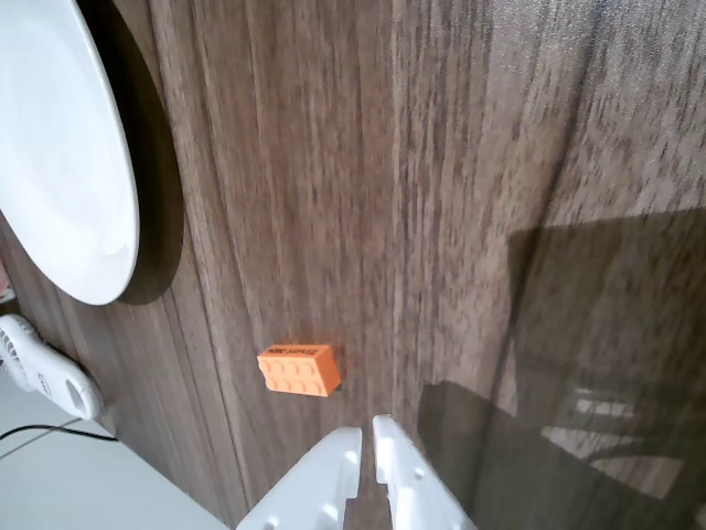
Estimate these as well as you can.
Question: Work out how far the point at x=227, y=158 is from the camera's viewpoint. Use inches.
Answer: 6.0 inches

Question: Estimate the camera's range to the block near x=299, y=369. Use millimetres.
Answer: 156 millimetres

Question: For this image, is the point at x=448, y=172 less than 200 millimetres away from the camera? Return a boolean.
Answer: True

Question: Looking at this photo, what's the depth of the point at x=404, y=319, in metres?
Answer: 0.130 metres

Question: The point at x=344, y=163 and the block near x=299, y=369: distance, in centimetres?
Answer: 8.2 centimetres

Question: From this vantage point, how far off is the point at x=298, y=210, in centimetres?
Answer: 14.1 centimetres

